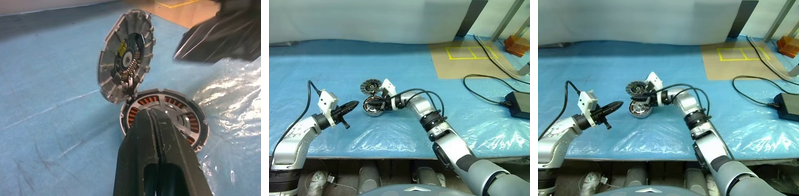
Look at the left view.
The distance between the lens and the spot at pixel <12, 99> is 23 centimetres.
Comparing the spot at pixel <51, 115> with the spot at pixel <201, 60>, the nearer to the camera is the spot at pixel <201, 60>.
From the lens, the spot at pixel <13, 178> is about 15 centimetres away.
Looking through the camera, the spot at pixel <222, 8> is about 13 centimetres away.
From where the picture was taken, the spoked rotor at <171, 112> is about 18 centimetres away.
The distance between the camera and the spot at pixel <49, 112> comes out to 21 centimetres.
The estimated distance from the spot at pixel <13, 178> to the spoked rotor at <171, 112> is 17 centimetres.
